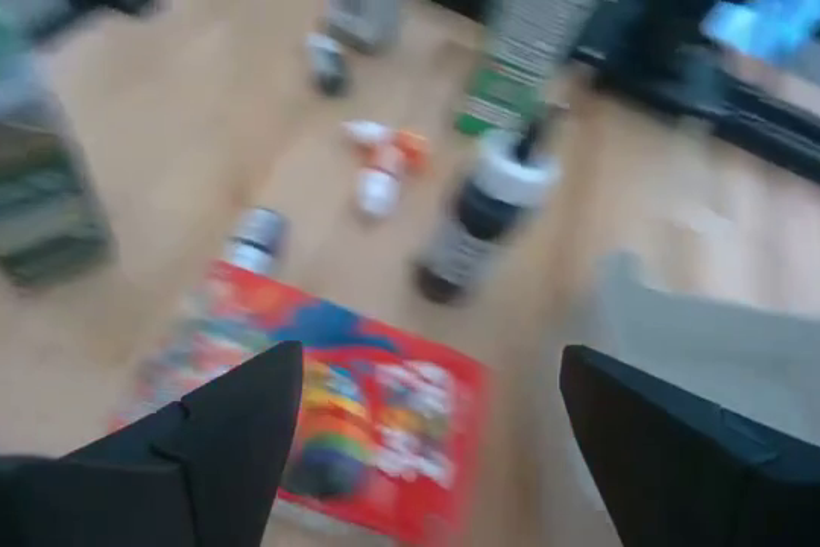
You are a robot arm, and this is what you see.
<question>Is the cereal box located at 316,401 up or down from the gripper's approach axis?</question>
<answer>It's down.</answer>
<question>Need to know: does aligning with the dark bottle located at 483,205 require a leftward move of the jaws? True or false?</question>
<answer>False.</answer>
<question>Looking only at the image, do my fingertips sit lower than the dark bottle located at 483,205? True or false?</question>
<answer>True.</answer>
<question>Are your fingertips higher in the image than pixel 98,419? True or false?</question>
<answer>True.</answer>
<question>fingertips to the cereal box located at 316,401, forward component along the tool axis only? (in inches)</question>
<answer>Around 2.1 in forward.</answer>
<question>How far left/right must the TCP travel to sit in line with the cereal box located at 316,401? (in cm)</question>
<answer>Estimate: 3.9 cm left.</answer>
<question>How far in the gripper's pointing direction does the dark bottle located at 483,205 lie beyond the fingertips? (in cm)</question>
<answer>10.0 cm more.</answer>
